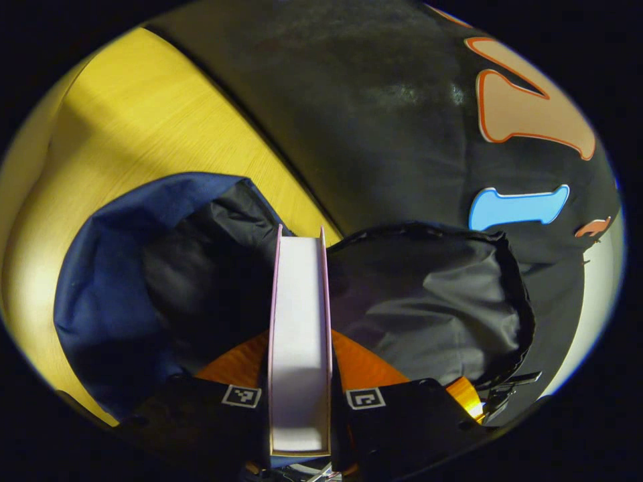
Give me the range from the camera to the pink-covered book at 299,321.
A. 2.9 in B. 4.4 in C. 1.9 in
B. 4.4 in

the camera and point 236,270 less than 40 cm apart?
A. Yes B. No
A. Yes

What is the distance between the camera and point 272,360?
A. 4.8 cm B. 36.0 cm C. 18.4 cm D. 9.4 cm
D. 9.4 cm

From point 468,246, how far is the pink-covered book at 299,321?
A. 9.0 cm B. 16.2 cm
B. 16.2 cm

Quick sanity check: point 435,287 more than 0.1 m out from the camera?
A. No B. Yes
B. Yes

